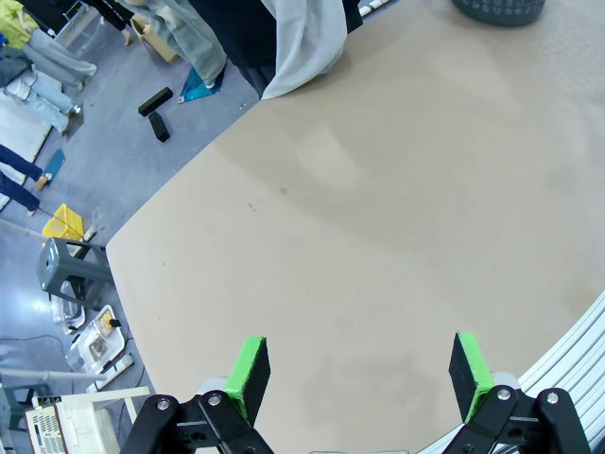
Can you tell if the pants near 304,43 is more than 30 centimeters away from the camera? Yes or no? yes
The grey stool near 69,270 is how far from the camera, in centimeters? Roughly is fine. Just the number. 152
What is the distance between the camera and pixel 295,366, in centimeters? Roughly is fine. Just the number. 43
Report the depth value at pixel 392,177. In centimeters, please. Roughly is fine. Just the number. 45
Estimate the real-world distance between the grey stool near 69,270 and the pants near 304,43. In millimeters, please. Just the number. 1693
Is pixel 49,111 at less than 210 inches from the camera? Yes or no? yes
